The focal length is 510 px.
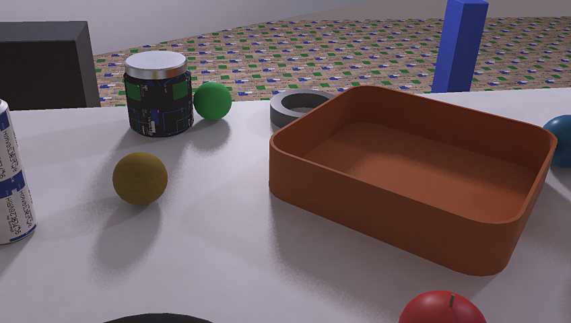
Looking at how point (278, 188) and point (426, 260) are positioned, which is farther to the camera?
point (278, 188)

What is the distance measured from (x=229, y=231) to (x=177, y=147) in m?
0.195

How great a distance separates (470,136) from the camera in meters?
0.667

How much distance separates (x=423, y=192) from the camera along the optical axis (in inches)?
22.93

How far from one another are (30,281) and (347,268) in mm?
280

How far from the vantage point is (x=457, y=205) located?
0.560 m

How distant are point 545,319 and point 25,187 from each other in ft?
1.562

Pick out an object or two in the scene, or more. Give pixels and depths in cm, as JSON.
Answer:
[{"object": "jar", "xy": [158, 93], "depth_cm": 65.1}, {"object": "ball", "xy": [212, 100], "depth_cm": 70.6}, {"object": "bin", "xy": [418, 165], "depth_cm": 63.5}]

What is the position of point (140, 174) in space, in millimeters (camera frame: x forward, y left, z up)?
(515, 147, -13)

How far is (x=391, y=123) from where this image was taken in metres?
0.726

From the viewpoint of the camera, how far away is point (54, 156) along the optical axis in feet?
2.084

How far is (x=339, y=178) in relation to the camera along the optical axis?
1.657ft

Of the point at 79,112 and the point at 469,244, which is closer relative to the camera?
the point at 469,244

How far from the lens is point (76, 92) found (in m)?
2.016

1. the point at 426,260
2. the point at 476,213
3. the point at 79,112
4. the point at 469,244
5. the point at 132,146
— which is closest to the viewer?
the point at 469,244

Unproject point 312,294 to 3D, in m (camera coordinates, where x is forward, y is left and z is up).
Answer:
(0.439, -0.023, -0.115)

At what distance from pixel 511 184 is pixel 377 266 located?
0.234 metres

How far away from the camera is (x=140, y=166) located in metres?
0.518
